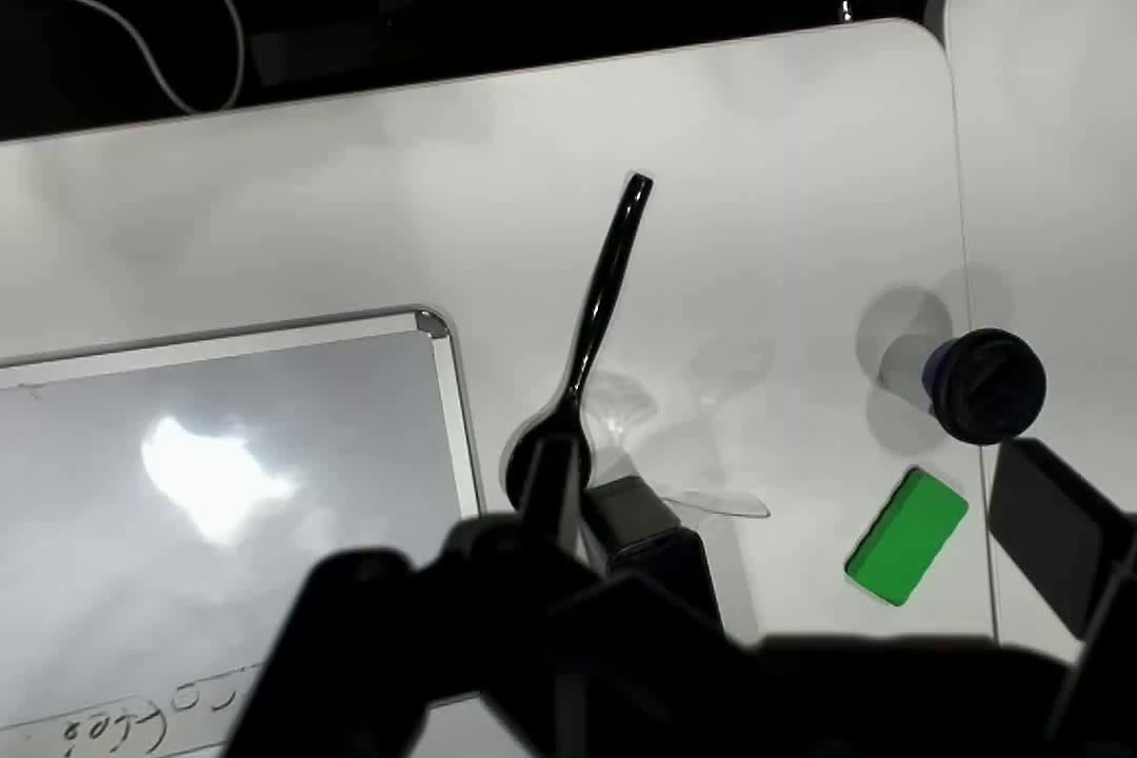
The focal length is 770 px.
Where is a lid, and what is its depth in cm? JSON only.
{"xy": [986, 389], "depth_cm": 50.3}
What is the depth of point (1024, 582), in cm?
67.5
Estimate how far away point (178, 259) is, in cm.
46.8
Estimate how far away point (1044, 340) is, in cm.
63.3
